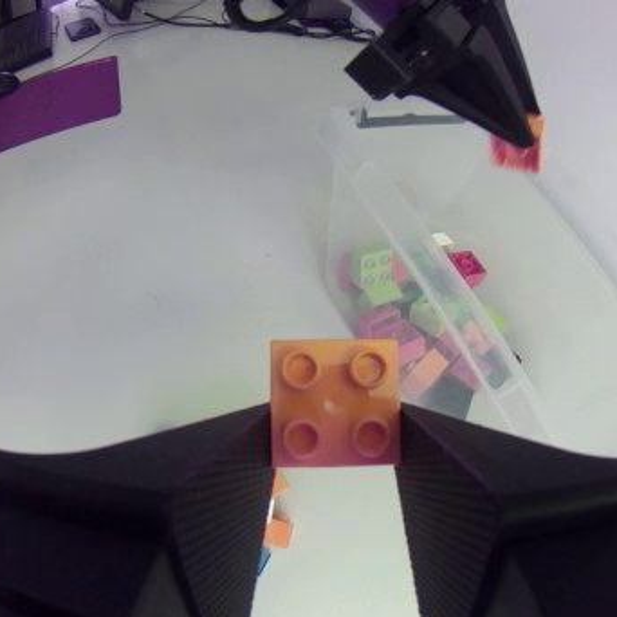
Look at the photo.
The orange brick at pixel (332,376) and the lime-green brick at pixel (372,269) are 0.192 m apart.
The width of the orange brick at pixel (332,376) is 0.029 m.
